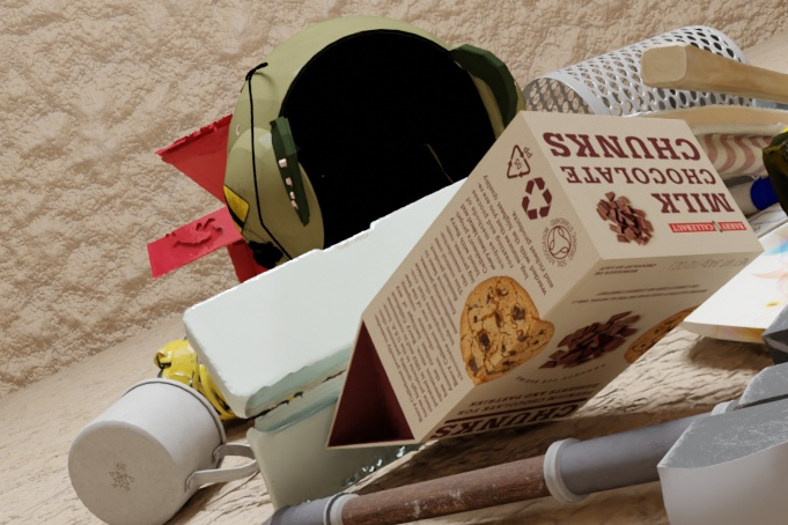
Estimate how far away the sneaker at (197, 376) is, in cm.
85.8
